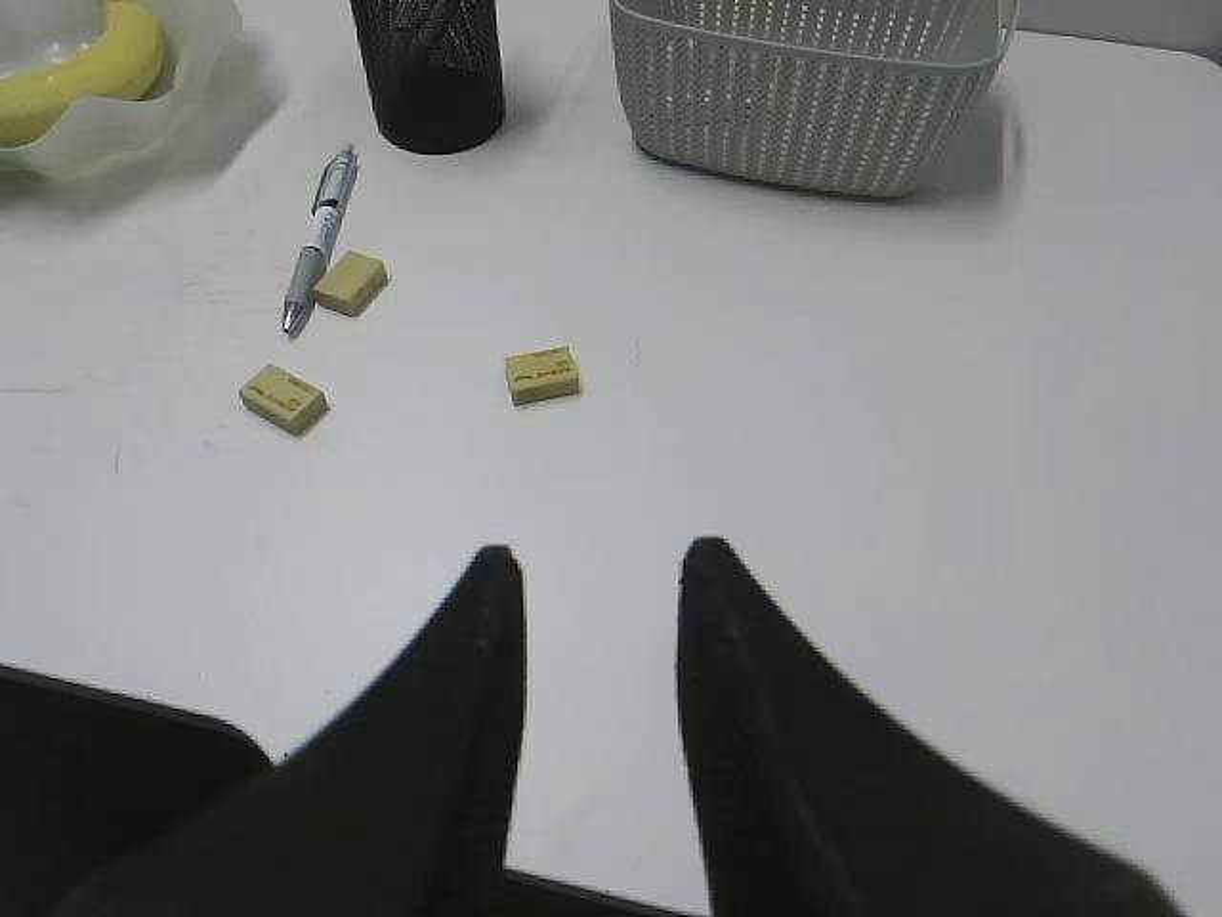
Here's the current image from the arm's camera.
Would pulling the basket seen at x=842, y=96 to the left bring it closer to the centre of the photo? Answer: yes
Would tapping the basket seen at x=842, y=96 from the left move it closer to the middle of the image? Answer: no
